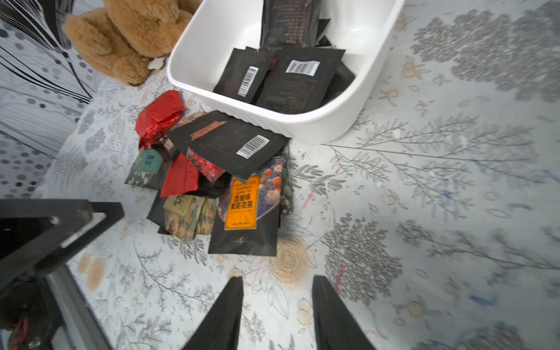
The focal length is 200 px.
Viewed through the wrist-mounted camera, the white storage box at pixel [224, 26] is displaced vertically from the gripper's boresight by 14.0cm up.
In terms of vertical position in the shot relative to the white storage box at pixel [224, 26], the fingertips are further down.
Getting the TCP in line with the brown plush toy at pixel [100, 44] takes 29.3cm to the left and 12.3cm up.
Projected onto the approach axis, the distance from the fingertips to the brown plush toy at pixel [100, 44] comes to 31.0cm.
